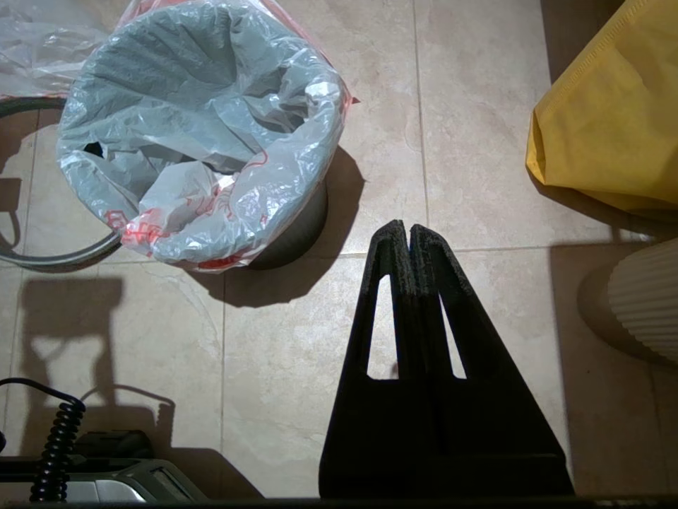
### Give me the range from the camera to the spot at (119, 256). Measure in cm. Return JSON.
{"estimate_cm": 70}

### Which one is more distant from the lens: the new bag at (201, 141) or the spot at (265, 295)? Return JSON.
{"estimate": "spot at (265, 295)"}

### distance from the spot at (265, 295) to the new bag at (201, 141)? Measure in cm. Return JSON.
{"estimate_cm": 24}

### Would the spot at (88, 324) be more than 40 centimeters from the camera in this shot? Return JSON.
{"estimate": true}

### Between the spot at (88, 324) and the spot at (433, 204), how far is it? Measure in cm. Return JSON.
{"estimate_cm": 54}

### How far away does the spot at (292, 329) sit from the point where this was shot? Measure in cm. Return JSON.
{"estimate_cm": 66}

### What's the depth of the spot at (135, 263) in this frame? Measure in cm. Return JSON.
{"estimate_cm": 70}

